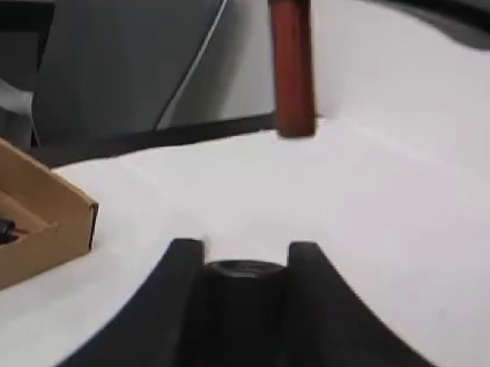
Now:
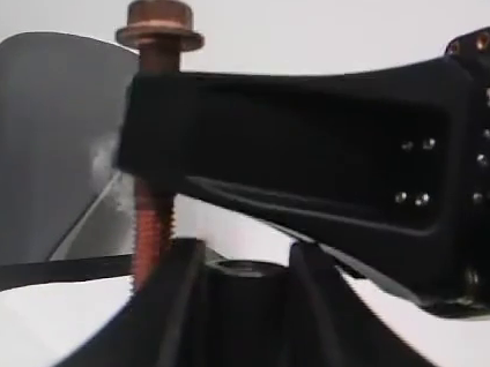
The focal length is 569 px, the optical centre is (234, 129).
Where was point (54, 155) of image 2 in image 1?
[143, 32]
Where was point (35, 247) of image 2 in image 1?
[140, 120]
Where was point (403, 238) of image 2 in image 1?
moved
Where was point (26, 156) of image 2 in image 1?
[116, 37]
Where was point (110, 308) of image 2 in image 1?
[220, 165]
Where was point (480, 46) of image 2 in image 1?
moved
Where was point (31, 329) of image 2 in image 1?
[151, 186]
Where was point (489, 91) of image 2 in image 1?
out of view
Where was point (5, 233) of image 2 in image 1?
[110, 113]
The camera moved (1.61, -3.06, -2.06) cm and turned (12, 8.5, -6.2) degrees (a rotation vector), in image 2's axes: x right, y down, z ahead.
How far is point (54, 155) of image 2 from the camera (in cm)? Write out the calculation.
Same point in image 1: (143, 32)
Lens distortion: small
Corrected for the turn = (143, 32) rotated by (-12, -8.5, 6.2) degrees = (61, 137)
Shift in y = 137 − 155 = -18 px
Pixels from centre = 137 − 129 = 8 px
Depth = (focal length × move down − pixels from centre × move ahead) / shift = (569 × (-3.06) − 8 × (-2.06)) / (-18) = (-1741.14 − (-16.48)) / (-18) = -1724.66 / (-18) = 95.8 cm
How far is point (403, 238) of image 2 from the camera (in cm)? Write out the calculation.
Same point in image 1: it moved, so can't triangulate
Estimated depth ≈ 11.1 cm
